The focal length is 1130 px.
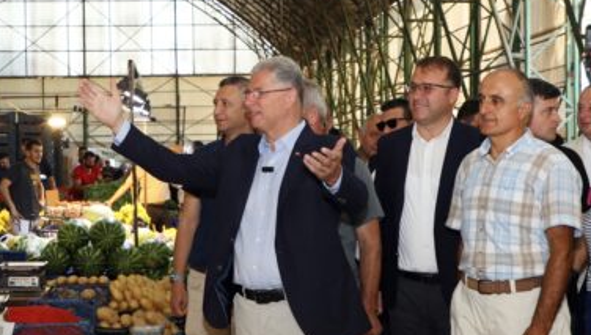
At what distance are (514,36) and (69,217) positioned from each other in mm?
6091

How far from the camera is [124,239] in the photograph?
320 inches

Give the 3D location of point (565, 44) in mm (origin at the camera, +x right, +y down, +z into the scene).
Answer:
(3159, -1436, 13623)

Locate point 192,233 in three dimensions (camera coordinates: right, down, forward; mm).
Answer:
(-415, 266, 4542)

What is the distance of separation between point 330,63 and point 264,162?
24163mm

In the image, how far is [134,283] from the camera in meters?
6.48

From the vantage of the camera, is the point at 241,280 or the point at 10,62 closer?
the point at 241,280

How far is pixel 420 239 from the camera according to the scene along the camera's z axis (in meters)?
3.94

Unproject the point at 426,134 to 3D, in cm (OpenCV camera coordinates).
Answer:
(46, -11, 400)

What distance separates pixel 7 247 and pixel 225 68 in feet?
78.0

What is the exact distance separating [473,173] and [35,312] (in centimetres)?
243

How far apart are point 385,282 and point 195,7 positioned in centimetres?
2861

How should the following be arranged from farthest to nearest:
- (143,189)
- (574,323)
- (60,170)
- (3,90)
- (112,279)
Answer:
(3,90) > (60,170) > (143,189) > (112,279) > (574,323)

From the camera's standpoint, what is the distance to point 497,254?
136 inches

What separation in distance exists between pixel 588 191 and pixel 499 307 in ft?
2.29

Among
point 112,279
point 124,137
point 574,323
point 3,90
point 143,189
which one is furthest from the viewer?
point 3,90

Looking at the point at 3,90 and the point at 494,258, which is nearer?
the point at 494,258

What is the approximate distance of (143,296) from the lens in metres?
6.29

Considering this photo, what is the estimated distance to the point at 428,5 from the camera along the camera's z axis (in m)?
18.4

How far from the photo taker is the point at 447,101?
3.92 meters

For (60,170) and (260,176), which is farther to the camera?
(60,170)

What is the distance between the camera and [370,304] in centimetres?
382

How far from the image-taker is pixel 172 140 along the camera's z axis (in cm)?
3322
